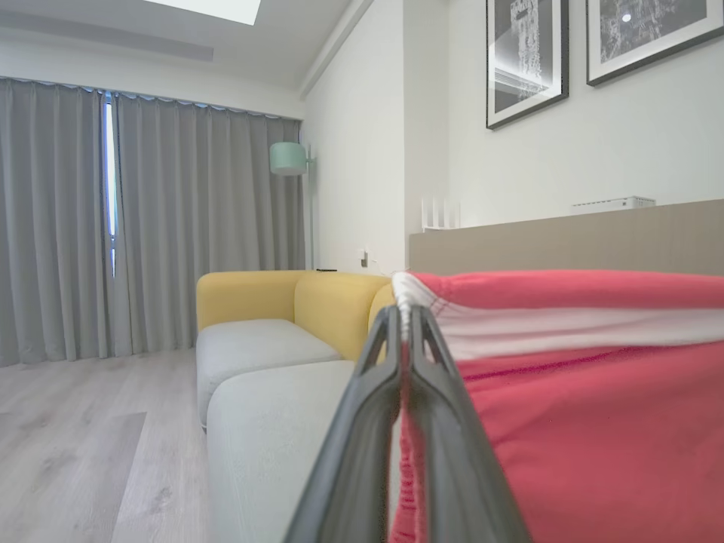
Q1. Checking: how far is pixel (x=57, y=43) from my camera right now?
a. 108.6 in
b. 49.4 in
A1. a.

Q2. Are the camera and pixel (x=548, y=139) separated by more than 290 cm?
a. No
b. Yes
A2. a.

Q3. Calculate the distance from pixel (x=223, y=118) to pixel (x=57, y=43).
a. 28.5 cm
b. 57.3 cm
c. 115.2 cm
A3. c.

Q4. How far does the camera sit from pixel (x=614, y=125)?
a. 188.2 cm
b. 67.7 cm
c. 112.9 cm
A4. c.

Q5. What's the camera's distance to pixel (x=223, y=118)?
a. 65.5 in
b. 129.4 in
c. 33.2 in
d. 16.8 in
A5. b.

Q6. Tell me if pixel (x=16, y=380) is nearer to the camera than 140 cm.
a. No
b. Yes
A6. a.

